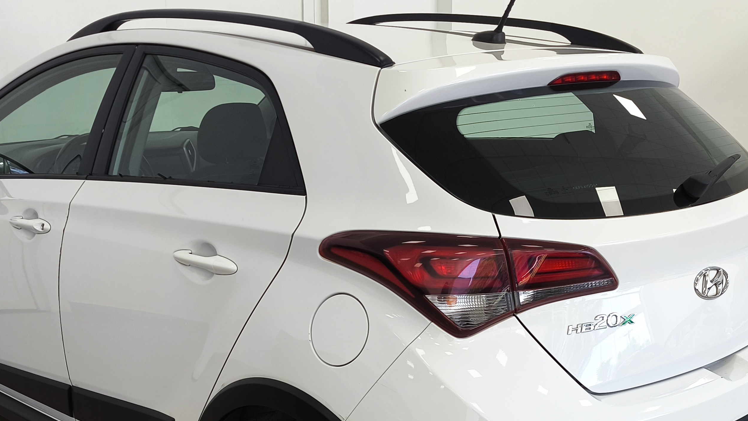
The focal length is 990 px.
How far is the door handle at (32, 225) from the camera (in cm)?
280.9
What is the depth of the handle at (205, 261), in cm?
224.6
